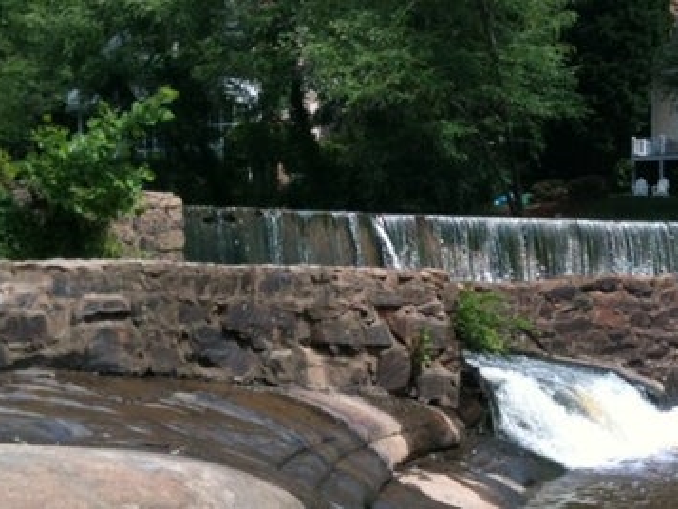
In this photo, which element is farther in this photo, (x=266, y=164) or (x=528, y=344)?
(x=266, y=164)

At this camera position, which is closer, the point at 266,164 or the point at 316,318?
the point at 316,318

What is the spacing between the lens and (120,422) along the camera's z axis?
22.2 feet

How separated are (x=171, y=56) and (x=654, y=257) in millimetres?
18176

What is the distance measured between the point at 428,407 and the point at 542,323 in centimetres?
435

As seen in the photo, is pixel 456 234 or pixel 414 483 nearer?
pixel 414 483

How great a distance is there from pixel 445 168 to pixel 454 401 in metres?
23.7

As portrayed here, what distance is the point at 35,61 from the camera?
118 ft

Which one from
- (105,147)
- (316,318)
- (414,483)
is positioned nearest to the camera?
(414,483)

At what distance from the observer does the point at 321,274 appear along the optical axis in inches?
372

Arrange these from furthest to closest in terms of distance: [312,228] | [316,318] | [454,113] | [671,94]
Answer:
[671,94], [454,113], [312,228], [316,318]

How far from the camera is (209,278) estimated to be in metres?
9.02

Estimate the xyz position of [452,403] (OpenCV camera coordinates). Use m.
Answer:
(0.87, 1.14, 9.91)

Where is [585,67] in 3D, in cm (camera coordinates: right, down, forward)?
(819, -622, 4278)

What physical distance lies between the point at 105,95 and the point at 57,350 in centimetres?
2846

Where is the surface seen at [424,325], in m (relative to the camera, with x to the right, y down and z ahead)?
(0.65, 0.54, 9.87)

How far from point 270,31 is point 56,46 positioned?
5768 millimetres

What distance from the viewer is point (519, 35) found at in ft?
107

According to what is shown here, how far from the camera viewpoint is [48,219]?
1276 centimetres

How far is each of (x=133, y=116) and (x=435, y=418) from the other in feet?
16.1

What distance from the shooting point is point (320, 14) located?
32.8 metres

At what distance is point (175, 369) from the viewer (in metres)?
8.71

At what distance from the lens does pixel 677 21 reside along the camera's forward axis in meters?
45.7
